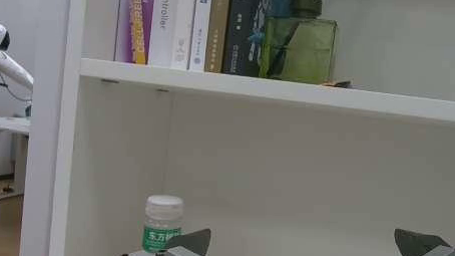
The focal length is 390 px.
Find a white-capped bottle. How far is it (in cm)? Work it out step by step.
Position in the image: (164, 210)
Opposite edges: (145, 222), (181, 225)
Apparent size = √((181 − 145)² + (225 − 222)²) = 36 px
True size ≈ 3.9 cm
Depth = focal length × true size / apparent size = 390 × 3.9 / 36 = 42.2 cm
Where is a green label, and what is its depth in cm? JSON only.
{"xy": [155, 238], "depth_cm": 42.8}
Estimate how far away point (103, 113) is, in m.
0.465
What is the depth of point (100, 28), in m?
0.437
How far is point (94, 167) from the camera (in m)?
0.461
